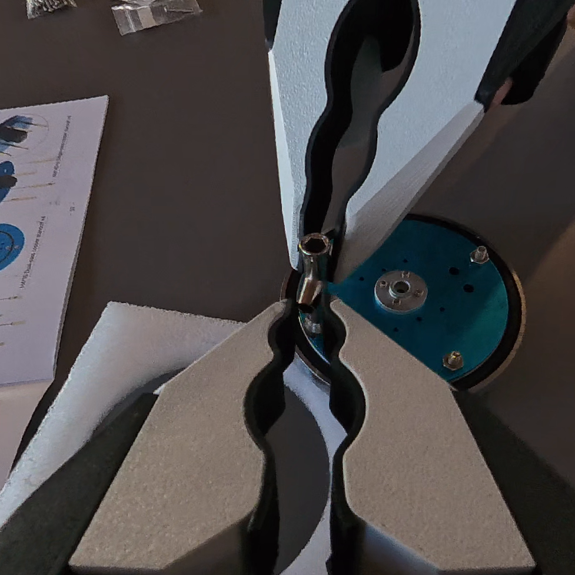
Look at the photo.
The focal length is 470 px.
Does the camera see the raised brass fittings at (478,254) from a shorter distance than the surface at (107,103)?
Yes.
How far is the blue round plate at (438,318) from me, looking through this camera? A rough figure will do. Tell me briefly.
Looks like 174 mm.
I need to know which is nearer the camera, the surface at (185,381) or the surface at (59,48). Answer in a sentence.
The surface at (185,381) is in front.
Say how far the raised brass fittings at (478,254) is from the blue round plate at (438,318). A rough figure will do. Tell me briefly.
Somewhere around 33 mm.
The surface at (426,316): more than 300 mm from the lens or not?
No.
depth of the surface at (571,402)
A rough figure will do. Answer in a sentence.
It's roughly 173 mm from the lens.
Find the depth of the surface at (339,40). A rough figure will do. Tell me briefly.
About 142 mm.
